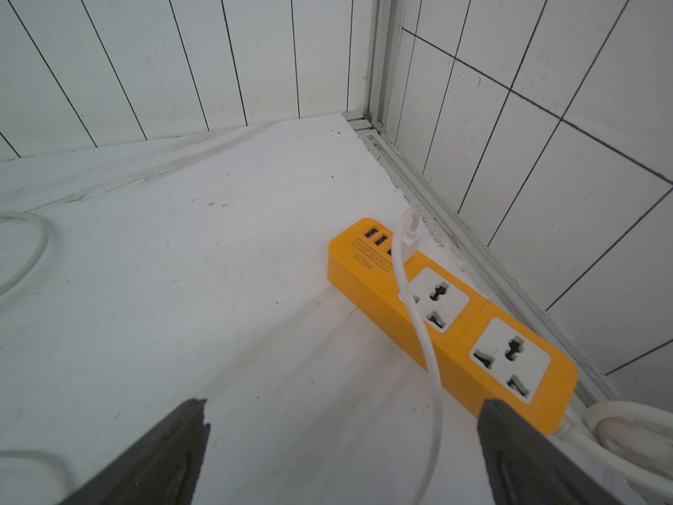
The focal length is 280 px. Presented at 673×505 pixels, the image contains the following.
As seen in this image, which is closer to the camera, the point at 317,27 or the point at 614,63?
the point at 614,63

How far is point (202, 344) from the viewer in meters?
0.193

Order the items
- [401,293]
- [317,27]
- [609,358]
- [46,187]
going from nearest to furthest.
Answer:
[401,293] < [609,358] < [46,187] < [317,27]

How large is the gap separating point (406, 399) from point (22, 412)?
0.728 feet

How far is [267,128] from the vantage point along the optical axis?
397 millimetres

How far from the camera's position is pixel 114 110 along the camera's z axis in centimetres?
35.6

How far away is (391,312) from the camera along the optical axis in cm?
18.0

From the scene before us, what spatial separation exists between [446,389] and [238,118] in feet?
1.323

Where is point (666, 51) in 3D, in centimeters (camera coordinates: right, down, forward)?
(20.5, -11.7, 17.0)

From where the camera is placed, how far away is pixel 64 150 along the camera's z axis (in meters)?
0.357

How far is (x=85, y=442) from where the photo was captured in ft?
0.513

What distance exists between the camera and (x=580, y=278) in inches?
9.53

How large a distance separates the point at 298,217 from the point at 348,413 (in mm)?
169

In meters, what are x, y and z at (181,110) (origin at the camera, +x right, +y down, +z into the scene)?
(-0.204, -0.174, 0.379)

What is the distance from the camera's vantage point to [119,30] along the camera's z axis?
0.314 meters

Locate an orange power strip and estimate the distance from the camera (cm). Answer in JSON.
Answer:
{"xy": [446, 324], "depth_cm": 16.5}

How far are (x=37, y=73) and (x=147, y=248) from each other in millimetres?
245

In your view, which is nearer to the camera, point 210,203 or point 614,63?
point 614,63
